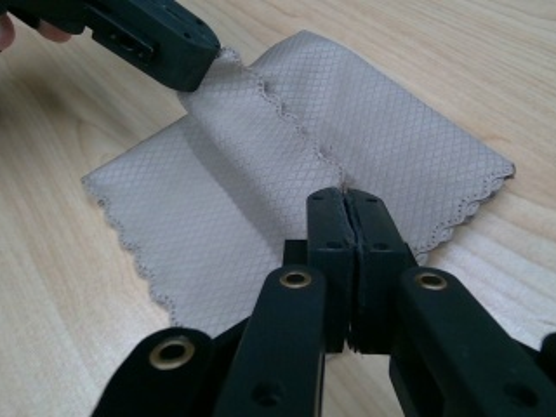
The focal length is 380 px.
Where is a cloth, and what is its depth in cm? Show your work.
Pixel: (301, 125)
Edge pixels: (163, 304), (398, 87)
Size in pixels = √((398 - 163)² + (304 - 87)²) = 320 px
True size ≈ 13.0 cm
Distance = focal length · true size / size in pixels = 380 · 13.0 / 320 = 15.4 cm
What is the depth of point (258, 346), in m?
0.06
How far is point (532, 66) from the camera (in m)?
0.18
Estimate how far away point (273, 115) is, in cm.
14.4
